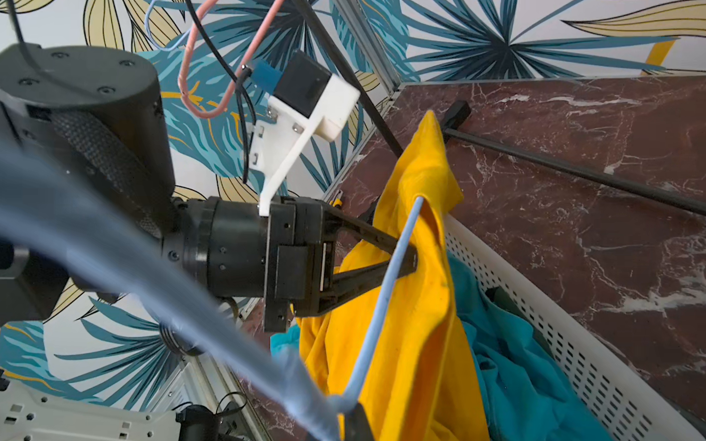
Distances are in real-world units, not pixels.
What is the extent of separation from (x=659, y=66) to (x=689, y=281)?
1.022 ft

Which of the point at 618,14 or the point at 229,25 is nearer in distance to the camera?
the point at 618,14

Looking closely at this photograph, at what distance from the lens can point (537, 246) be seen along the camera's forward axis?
454mm

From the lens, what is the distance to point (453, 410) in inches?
11.64

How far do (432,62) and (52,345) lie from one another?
2.989 ft

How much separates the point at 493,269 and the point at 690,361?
7.10 inches

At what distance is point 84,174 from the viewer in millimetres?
135

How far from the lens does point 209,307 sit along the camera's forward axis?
0.241 feet

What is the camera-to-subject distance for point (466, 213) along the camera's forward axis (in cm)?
53.9

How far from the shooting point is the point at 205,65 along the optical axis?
619mm

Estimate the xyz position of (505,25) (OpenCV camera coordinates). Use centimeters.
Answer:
(25.7, -30.7, 59.2)

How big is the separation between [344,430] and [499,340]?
12.42 inches

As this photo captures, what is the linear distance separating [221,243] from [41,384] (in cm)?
69.0

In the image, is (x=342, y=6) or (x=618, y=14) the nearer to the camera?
(x=618, y=14)

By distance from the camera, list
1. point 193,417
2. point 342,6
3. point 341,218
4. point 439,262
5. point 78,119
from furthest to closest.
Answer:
point 342,6
point 193,417
point 341,218
point 439,262
point 78,119

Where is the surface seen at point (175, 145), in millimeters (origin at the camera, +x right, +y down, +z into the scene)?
(-334, -131, 620)

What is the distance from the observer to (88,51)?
154 millimetres

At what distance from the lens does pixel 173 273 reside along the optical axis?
0.241 ft

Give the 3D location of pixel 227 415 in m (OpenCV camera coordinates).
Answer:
(-0.219, 0.318, 0.571)

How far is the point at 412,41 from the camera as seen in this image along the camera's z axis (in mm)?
748

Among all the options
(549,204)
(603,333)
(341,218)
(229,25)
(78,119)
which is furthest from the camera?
(229,25)

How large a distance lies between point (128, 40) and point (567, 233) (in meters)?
0.707
